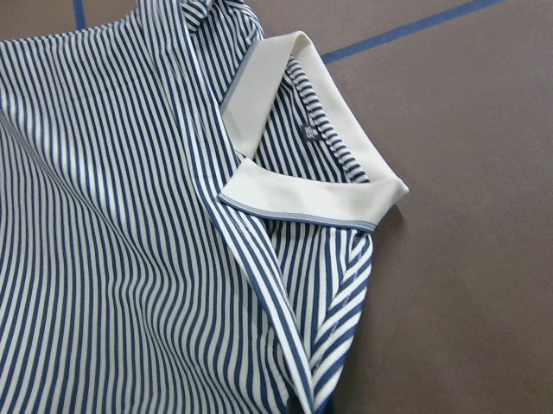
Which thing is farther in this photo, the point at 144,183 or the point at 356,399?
the point at 144,183

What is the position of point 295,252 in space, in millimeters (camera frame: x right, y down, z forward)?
(12, 29, 252)

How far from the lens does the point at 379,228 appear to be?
0.891 feet

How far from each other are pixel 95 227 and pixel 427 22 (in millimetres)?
306

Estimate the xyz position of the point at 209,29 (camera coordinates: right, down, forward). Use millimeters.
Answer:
(-57, -149, 337)

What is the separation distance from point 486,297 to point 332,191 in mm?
114

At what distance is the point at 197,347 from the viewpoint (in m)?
0.238

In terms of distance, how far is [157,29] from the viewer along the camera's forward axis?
0.335 metres

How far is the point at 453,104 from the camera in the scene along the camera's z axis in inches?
11.63

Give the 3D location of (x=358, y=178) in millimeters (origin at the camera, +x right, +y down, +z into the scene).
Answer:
(53, -18, 263)

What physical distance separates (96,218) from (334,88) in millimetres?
200

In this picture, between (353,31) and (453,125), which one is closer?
(453,125)

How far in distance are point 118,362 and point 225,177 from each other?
14.3cm

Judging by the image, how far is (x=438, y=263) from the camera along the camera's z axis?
0.257 metres

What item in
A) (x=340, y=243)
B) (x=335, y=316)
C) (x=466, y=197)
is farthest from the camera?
(x=466, y=197)

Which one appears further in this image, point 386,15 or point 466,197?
point 386,15

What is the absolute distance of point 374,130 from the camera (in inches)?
11.76

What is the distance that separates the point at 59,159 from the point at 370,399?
0.914 ft

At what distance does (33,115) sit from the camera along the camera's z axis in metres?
0.327

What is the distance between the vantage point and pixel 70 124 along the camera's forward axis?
0.321 metres

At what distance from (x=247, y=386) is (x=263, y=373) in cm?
1.2

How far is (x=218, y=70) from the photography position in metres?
0.321

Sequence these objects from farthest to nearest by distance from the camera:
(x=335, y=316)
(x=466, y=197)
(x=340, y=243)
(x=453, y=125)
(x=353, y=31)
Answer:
1. (x=353, y=31)
2. (x=453, y=125)
3. (x=466, y=197)
4. (x=340, y=243)
5. (x=335, y=316)
